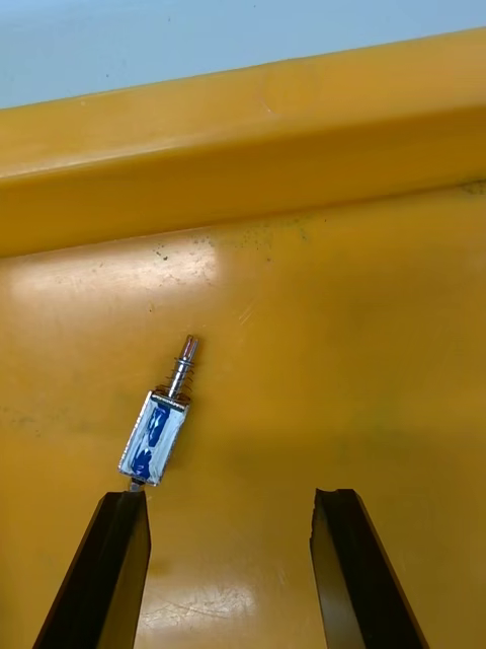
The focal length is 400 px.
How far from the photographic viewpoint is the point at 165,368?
0.492ft

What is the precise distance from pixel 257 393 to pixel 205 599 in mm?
85

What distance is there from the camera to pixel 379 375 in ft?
0.484

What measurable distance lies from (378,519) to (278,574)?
4.4 cm

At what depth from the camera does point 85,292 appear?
0.149m

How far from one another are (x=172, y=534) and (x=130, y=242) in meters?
0.113

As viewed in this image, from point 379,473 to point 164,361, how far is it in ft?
0.300

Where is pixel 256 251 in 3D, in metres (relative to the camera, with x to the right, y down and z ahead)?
(0.009, -0.023, 0.146)

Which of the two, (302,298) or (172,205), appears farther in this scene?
(302,298)

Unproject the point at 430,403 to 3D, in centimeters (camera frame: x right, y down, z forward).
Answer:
(7.4, 3.3, 14.7)

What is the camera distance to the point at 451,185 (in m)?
0.139

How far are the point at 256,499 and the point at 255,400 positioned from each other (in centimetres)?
3.9

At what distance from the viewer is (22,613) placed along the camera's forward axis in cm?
15.7

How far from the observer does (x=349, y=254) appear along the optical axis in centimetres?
14.5

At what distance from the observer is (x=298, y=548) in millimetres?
152

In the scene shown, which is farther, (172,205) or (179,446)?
(179,446)

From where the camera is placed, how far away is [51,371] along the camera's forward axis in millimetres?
152

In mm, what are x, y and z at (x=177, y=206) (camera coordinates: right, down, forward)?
(-17, -33, 121)

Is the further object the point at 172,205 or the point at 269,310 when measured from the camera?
the point at 269,310

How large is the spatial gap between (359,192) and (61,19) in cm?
12.6

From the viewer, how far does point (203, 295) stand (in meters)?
0.148
